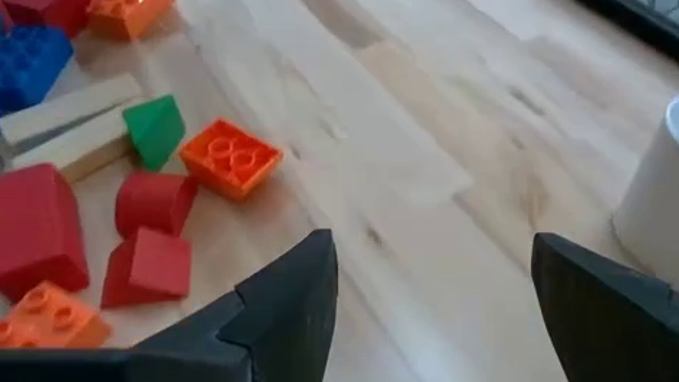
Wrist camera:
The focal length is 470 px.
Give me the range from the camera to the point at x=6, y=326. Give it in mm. About 212 mm
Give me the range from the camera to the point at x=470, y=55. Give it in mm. About 356 mm
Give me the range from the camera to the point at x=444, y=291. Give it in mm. About 236 mm
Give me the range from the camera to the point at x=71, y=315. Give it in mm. About 211 mm
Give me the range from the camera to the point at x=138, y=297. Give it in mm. About 233 mm
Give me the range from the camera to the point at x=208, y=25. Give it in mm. About 383 mm
